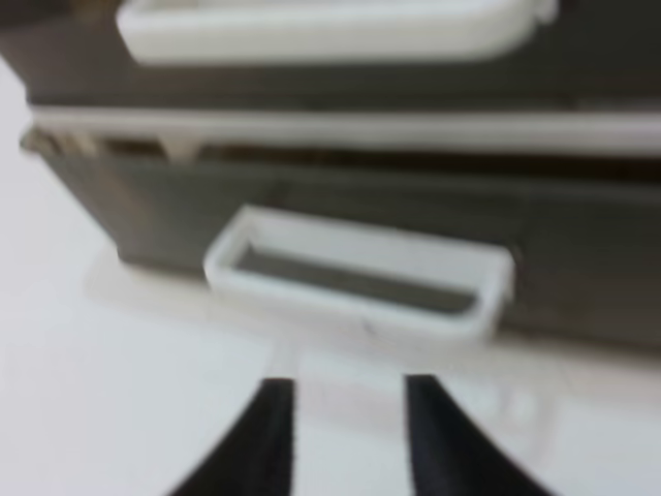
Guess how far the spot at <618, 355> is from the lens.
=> 0.222m.
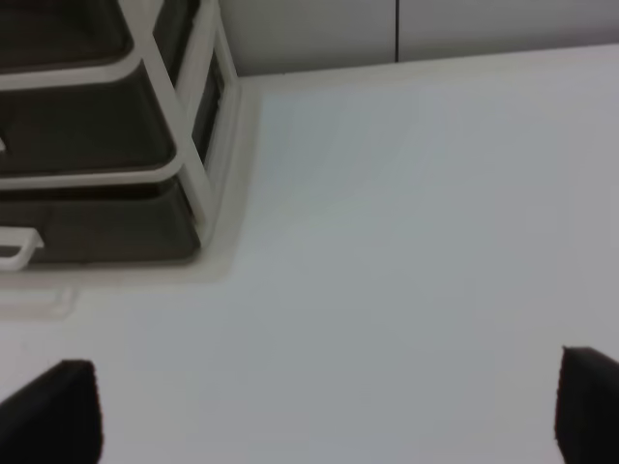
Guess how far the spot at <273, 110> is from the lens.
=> 0.609m.
